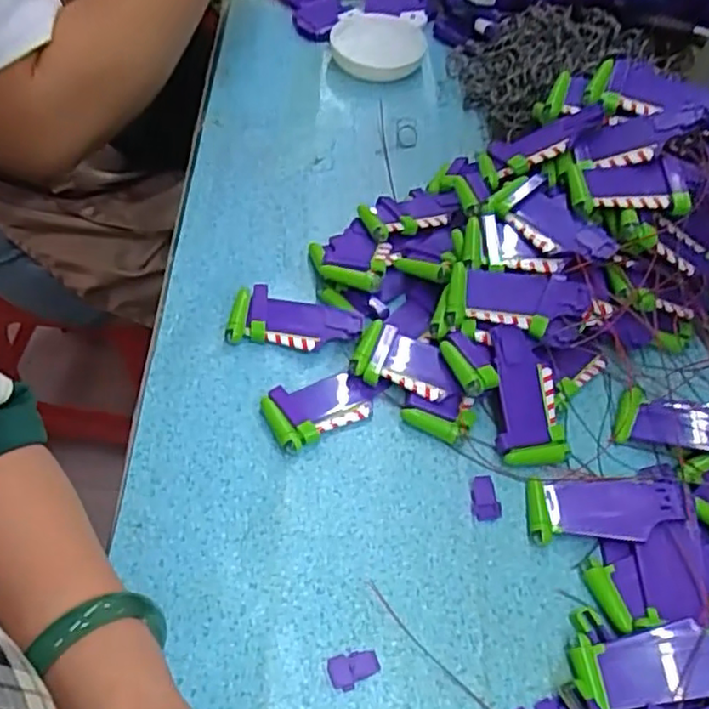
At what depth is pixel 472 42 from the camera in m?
0.654

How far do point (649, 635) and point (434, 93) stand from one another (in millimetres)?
500

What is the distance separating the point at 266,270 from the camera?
0.502 metres

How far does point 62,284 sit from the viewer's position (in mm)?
784

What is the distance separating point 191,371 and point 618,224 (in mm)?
302

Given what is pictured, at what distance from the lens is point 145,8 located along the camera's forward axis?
51.1cm

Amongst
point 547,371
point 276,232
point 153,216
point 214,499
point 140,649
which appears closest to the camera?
point 140,649

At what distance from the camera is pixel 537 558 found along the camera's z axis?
387 millimetres

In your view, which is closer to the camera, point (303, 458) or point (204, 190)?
point (303, 458)

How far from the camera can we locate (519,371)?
0.431 meters

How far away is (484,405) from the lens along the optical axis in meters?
0.442

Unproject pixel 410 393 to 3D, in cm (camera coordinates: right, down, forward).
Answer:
(3.5, 2.7, 43.5)

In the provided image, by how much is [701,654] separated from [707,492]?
0.100 meters

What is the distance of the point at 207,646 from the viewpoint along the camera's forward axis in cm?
33.9

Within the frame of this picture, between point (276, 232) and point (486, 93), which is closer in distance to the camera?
point (276, 232)

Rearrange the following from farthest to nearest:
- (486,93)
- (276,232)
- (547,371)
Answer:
(486,93) > (276,232) > (547,371)

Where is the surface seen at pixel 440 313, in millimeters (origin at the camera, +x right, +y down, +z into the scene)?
(56, -26, 451)

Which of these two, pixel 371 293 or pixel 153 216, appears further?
pixel 153 216

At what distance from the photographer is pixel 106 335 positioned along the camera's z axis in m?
1.228

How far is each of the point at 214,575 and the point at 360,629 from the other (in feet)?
0.282

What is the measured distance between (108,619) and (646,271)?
1.254ft

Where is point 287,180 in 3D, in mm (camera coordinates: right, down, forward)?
(-57, -142, 567)

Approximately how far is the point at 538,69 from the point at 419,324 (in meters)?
0.241
